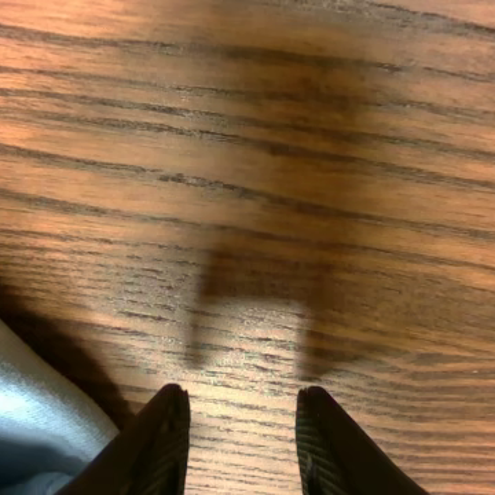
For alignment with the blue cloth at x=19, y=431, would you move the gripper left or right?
left
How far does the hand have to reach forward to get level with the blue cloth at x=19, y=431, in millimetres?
6
